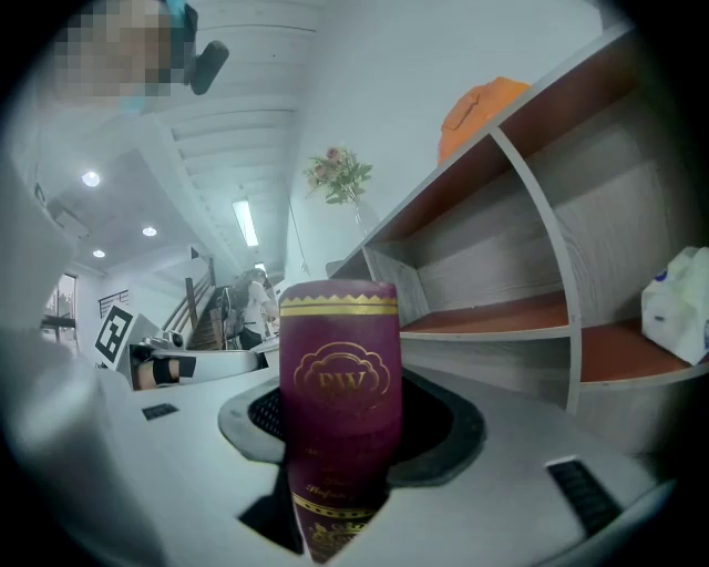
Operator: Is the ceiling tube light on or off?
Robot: on
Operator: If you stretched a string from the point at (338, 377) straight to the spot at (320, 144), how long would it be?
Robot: About 1.08 m apart.
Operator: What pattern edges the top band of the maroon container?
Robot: gold zigzag
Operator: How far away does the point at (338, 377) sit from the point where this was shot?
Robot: It's roughly 0.05 m from the lens.
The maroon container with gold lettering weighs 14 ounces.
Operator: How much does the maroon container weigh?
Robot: 14 ounces
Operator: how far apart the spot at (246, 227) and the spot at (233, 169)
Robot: 0.84 m
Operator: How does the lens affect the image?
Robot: fisheye distortion with dark corners
